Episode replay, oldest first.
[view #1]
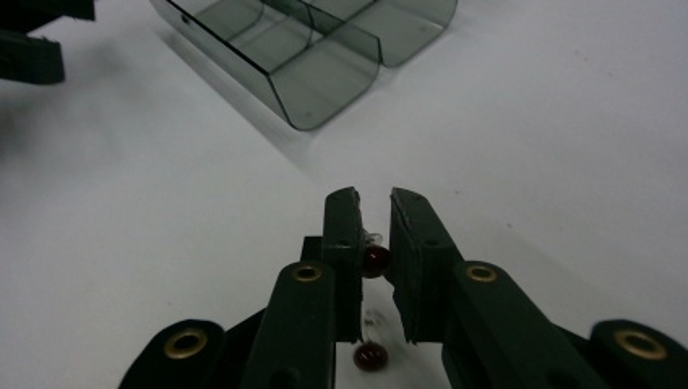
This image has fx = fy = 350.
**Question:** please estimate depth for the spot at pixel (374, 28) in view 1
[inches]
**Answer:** 8.7 inches.

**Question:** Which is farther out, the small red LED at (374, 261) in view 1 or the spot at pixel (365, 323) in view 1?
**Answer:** The spot at pixel (365, 323) in view 1.

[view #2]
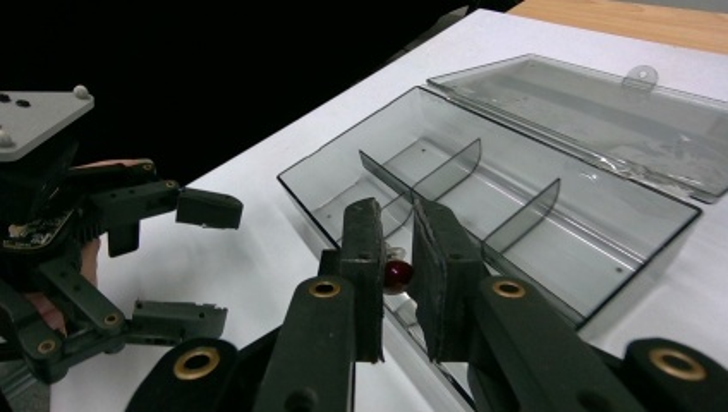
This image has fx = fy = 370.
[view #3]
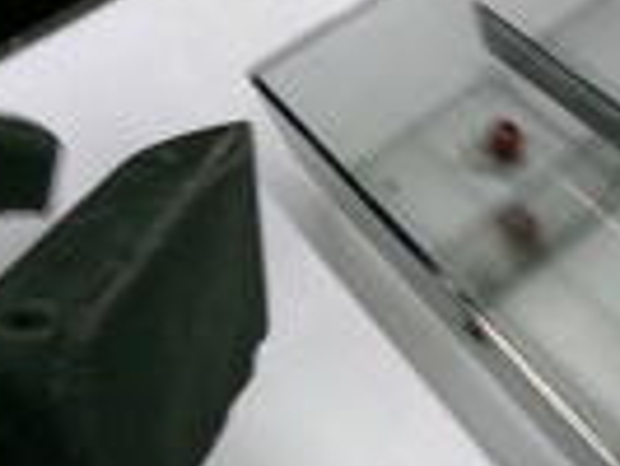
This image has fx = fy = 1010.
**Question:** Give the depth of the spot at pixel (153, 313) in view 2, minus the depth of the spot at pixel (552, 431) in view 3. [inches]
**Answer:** -1.0 inches.

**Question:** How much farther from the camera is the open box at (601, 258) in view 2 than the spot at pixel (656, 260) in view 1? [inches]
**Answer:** 2.9 inches.

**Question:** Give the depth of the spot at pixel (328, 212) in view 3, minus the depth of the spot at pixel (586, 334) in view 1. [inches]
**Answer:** 6.2 inches.

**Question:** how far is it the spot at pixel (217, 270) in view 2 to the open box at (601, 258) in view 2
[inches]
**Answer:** 9.5 inches.

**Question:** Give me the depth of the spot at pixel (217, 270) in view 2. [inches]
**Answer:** 10.5 inches.

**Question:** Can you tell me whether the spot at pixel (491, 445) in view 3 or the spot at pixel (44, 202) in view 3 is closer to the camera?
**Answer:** The spot at pixel (491, 445) in view 3.

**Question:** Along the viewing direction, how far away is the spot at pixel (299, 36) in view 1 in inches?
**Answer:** 9.1 inches.

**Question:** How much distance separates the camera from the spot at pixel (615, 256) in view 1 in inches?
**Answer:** 4.8 inches.

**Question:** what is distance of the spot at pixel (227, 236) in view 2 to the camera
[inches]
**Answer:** 11.3 inches.

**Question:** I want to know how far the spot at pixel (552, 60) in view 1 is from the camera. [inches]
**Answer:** 7.0 inches.

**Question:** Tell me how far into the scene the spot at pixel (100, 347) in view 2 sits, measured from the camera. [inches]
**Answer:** 6.2 inches.

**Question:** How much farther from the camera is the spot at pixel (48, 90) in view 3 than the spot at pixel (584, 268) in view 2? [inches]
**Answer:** 5.8 inches.

